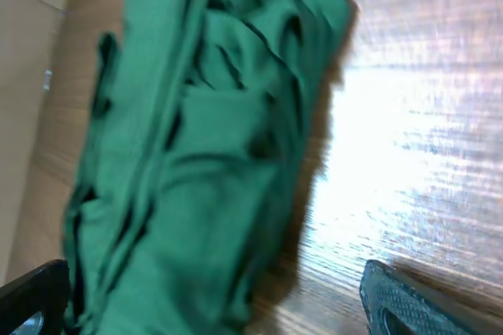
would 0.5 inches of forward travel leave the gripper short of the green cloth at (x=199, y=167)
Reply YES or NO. YES.
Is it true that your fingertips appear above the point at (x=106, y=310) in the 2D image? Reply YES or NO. YES.
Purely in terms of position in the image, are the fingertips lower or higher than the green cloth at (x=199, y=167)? In the image, the fingertips appear lower than the green cloth at (x=199, y=167).
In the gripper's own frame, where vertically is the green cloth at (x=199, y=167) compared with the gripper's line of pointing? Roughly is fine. Approximately 1 inch up.
